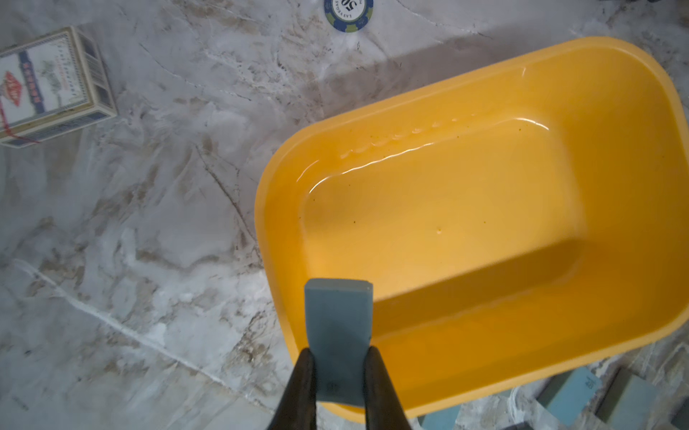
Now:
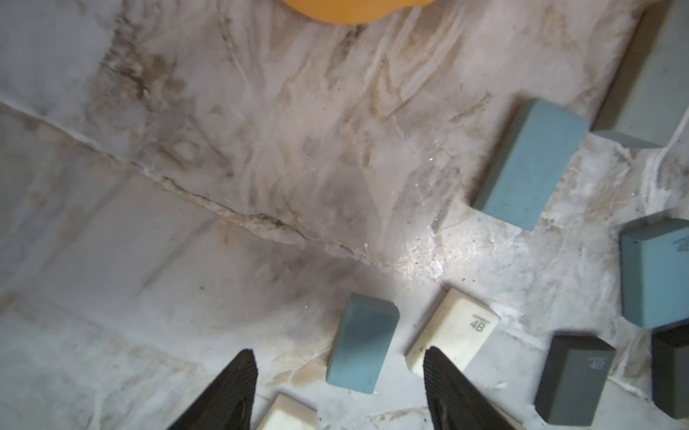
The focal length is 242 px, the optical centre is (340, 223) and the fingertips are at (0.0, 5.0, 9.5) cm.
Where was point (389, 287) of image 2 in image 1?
out of view
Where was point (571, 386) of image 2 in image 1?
out of view
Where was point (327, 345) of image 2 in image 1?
out of view
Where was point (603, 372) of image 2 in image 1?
out of view
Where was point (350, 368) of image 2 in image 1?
out of view
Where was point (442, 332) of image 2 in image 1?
out of view
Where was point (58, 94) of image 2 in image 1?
[210, 359]
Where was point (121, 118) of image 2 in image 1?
[238, 370]
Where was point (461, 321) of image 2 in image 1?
out of view
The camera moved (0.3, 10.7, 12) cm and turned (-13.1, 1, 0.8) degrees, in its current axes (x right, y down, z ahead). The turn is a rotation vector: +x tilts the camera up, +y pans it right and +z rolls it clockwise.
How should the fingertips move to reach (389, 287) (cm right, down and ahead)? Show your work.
Same point in image 1: out of view, so can't triangulate
Depth ≈ 11.7 cm
Right of the camera ≈ 2.4 cm
Down from the camera ≈ 2.9 cm
From the fingertips = (right, down, depth) − fingertips = (2.4, 2.9, 11.7) − (0.0, 5.0, 9.5) = (2.4, -2.1, 2.2) cm
Between the fingers? no
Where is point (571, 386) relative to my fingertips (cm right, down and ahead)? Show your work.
Same point in image 1: out of view, so can't triangulate
Depth ≈ 11.9 cm
Right of the camera ≈ 11.4 cm
Down from the camera ≈ 7.5 cm
From the fingertips = (right, down, depth) − fingertips = (11.4, 7.5, 11.9) − (0.0, 5.0, 9.5) = (11.4, 2.5, 2.4) cm
Between the fingers? no
